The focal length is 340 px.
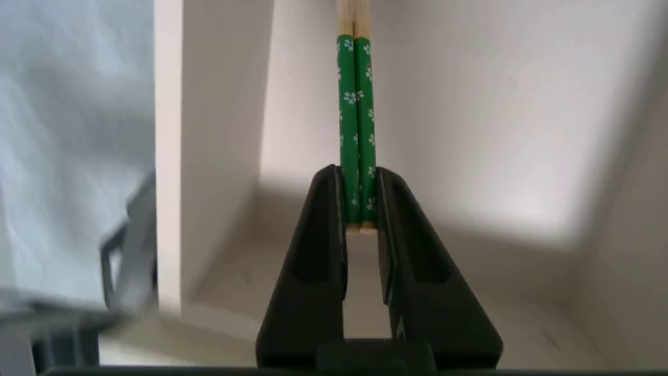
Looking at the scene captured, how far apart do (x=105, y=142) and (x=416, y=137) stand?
790mm

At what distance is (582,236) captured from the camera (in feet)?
1.029

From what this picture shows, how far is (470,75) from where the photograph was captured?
0.310 m

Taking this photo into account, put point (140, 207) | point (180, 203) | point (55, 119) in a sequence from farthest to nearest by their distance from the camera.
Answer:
point (55, 119)
point (140, 207)
point (180, 203)

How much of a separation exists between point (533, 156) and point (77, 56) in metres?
0.921

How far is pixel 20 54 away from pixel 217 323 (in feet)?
3.050

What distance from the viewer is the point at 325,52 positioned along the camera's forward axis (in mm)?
317

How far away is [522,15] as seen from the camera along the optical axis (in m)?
0.288

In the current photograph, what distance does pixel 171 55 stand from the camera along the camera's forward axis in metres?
0.216

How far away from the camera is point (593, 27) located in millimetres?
280

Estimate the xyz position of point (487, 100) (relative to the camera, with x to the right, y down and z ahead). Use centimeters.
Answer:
(14.3, -8.0, 31.3)

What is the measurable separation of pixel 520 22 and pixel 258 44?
0.744 ft

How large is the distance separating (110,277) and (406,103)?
0.654m

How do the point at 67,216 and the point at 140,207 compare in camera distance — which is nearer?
the point at 140,207

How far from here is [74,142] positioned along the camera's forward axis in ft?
2.747

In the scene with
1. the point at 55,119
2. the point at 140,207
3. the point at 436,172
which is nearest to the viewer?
the point at 436,172

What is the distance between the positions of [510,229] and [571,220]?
52 mm

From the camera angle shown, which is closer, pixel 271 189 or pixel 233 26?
pixel 233 26

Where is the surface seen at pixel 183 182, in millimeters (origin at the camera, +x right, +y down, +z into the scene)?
(-107, -4, 247)

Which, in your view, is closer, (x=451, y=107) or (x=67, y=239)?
(x=451, y=107)

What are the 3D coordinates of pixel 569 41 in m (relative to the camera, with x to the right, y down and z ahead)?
(0.201, -0.124, 0.287)

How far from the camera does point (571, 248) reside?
0.321 meters

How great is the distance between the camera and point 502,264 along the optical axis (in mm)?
346
